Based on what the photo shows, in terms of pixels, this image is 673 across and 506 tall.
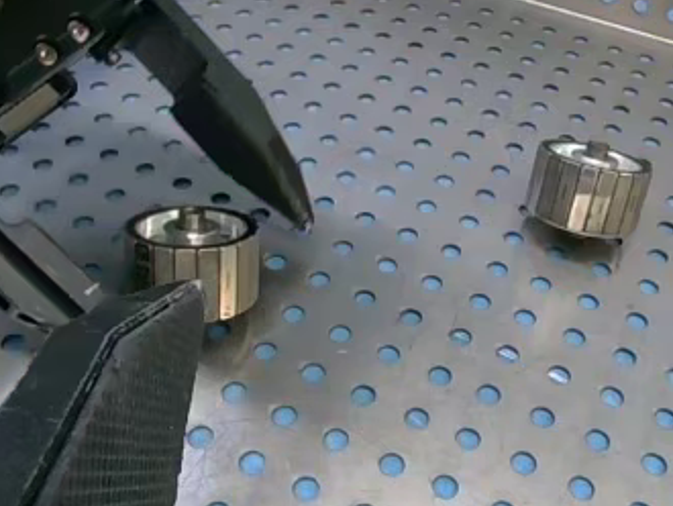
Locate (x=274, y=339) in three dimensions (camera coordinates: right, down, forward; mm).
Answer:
(-17, 24, 220)

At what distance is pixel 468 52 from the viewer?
1.082 feet

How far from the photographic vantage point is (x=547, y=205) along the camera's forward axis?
0.792 feet

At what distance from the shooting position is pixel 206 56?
21.5cm

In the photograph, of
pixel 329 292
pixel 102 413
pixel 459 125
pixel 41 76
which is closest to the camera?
pixel 102 413

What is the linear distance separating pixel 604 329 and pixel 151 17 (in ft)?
0.498

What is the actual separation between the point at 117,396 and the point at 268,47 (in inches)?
10.54

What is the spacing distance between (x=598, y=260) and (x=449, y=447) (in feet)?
0.283

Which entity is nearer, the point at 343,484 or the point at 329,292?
the point at 343,484

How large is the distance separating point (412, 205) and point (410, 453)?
0.300ft

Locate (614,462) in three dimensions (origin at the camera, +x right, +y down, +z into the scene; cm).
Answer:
(7.0, 5.3, 19.7)

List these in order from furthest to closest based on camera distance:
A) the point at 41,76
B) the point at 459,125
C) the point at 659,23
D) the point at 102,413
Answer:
1. the point at 659,23
2. the point at 459,125
3. the point at 41,76
4. the point at 102,413

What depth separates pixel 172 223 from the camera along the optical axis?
22.1 centimetres

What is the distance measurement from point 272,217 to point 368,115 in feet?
0.208

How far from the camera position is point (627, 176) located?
23.4 cm

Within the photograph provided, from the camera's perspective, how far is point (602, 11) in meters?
0.351

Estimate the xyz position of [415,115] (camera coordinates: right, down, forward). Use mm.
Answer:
(30, -51, 297)

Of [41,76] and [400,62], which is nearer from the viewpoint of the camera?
[41,76]

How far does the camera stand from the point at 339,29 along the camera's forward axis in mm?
338

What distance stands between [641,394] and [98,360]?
173 millimetres

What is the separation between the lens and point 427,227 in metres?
0.253

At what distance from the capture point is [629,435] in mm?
203

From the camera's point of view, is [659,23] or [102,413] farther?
[659,23]
